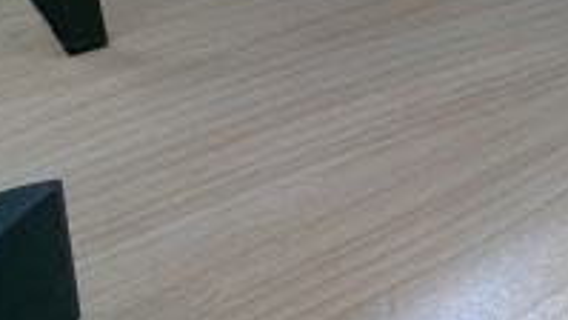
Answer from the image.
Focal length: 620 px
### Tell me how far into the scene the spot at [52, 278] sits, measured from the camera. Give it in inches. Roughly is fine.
Approximately 4 in.

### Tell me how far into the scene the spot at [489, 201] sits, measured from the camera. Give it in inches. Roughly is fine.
Approximately 7 in.

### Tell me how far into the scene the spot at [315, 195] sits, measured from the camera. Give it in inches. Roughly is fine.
Approximately 8 in.

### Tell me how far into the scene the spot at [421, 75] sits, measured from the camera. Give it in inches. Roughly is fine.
Approximately 10 in.

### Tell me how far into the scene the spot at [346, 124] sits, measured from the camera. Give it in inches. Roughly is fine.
Approximately 9 in.

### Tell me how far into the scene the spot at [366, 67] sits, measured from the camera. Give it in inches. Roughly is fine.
Approximately 10 in.

